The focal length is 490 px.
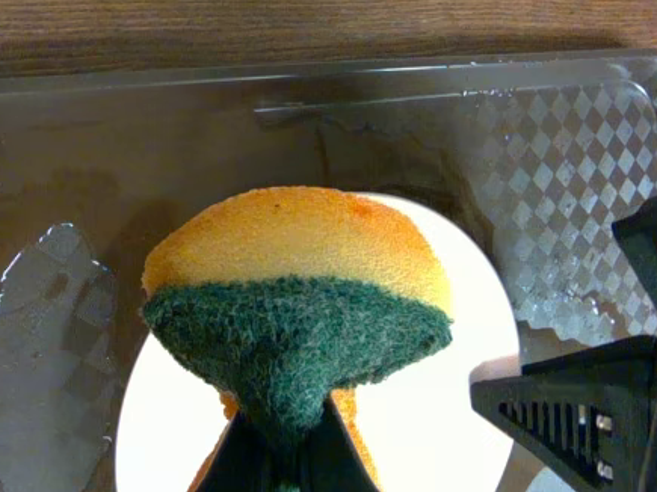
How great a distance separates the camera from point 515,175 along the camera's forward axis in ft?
0.874

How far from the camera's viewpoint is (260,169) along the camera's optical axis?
20.2cm

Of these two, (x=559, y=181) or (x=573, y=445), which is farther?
(x=559, y=181)

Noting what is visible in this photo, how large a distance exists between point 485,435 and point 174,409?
0.168 m

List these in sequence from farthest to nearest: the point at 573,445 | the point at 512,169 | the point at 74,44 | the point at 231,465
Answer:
the point at 512,169 > the point at 573,445 > the point at 74,44 > the point at 231,465

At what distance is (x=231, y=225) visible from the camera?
8.6 cm

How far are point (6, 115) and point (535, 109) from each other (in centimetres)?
24.8

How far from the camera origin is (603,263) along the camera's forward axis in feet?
0.994

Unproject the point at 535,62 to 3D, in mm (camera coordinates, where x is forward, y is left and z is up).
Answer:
(254, -105, 93)

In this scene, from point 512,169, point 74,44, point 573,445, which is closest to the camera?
point 74,44

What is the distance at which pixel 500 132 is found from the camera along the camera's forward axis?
0.260 meters

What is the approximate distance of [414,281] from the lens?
8.7 cm

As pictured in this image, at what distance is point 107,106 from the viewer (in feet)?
0.569

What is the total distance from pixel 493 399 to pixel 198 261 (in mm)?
205

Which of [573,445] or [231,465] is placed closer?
[231,465]

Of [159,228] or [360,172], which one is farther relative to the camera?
[360,172]

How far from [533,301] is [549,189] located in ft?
0.204

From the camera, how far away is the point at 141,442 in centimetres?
18.7

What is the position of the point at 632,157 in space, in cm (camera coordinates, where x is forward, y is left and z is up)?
(30.7, -18.3, 5.4)

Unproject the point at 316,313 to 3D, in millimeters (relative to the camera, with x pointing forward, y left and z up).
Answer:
(79, 2, -11)

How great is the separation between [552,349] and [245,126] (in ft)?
0.704

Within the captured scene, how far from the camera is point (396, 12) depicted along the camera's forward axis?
0.743 feet

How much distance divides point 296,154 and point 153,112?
2.40 inches
